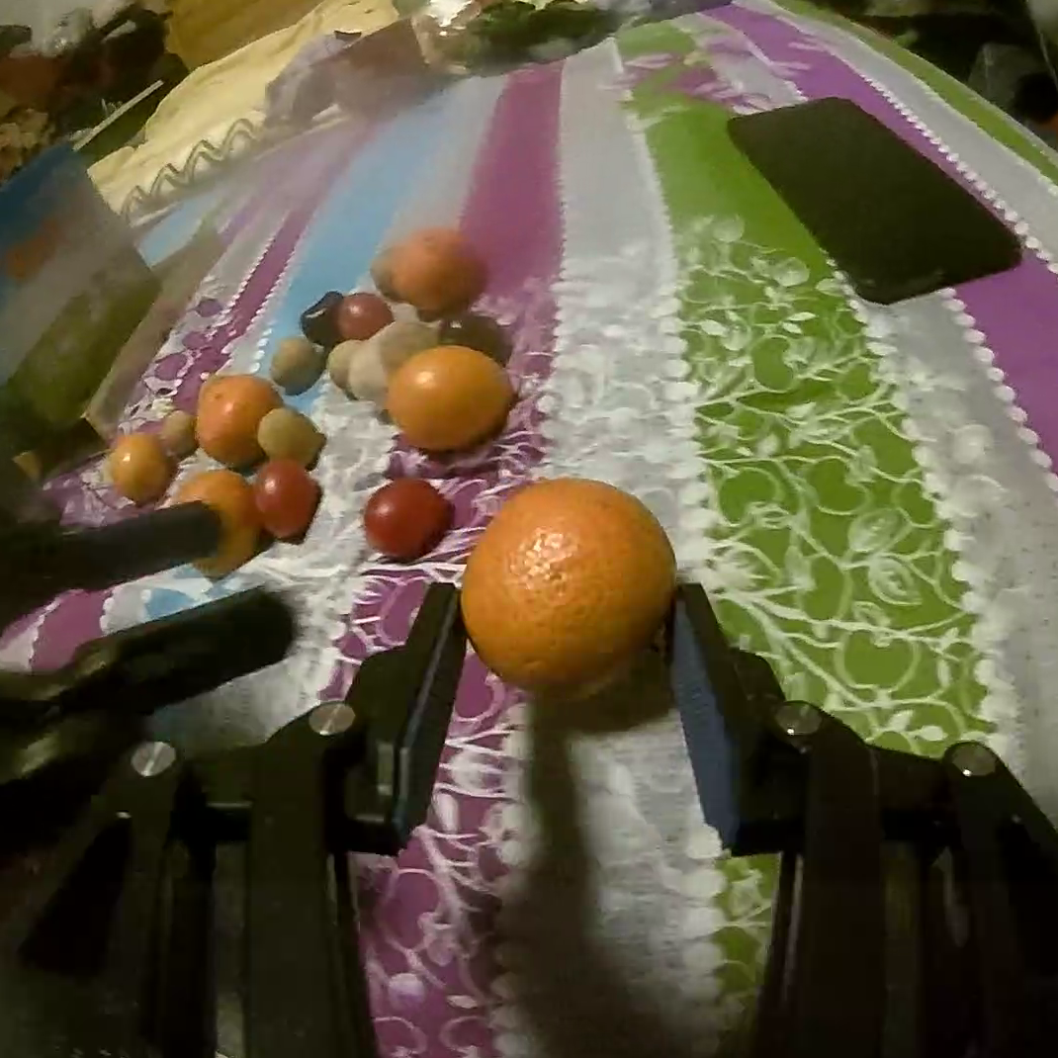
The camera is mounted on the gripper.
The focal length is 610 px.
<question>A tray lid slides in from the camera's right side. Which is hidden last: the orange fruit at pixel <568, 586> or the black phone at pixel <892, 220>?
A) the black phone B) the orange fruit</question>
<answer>B</answer>
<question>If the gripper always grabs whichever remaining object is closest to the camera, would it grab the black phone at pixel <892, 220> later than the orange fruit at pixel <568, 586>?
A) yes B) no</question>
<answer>A</answer>
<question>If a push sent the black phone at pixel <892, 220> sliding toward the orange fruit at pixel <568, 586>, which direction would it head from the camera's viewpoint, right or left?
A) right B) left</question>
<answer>B</answer>
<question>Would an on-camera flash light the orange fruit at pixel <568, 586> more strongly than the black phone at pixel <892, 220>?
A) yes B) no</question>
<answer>A</answer>
